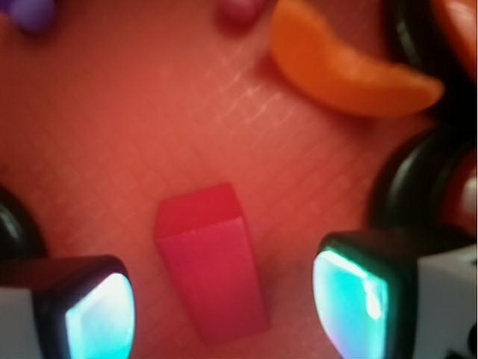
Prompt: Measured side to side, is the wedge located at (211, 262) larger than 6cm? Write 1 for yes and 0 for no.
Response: 0

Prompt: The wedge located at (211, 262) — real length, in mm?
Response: It measures roughly 61mm.

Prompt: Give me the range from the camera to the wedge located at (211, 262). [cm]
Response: 8.1cm or so.

